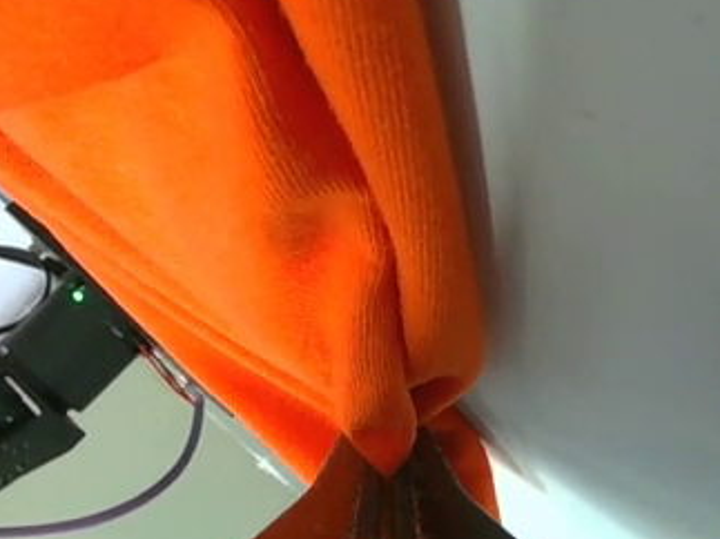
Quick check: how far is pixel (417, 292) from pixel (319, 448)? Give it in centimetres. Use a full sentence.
A string stretched from pixel (417, 292) to pixel (319, 448) would measure 6.2 cm.
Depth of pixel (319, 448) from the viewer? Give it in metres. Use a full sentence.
Along the camera's viewing axis, pixel (319, 448) is 0.160 m out.
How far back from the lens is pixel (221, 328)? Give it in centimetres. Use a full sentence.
From the lens, pixel (221, 328) is about 16.2 cm away.
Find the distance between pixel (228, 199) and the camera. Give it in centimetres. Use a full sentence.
Pixel (228, 199) has a depth from the camera of 12.2 cm.
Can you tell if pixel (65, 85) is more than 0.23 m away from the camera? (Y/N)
N
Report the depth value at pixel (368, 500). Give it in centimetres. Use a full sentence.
Pixel (368, 500) sits 10.3 cm from the camera.
